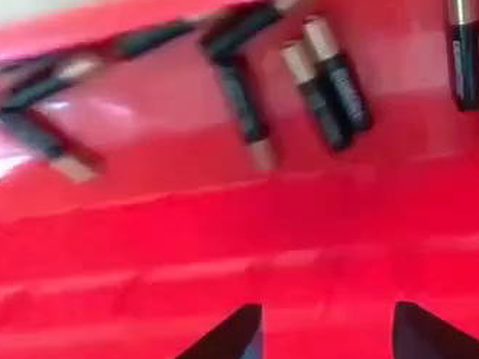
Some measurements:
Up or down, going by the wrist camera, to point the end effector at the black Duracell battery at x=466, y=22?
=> up
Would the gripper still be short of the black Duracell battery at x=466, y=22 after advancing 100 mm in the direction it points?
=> no
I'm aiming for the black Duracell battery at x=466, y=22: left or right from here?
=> right
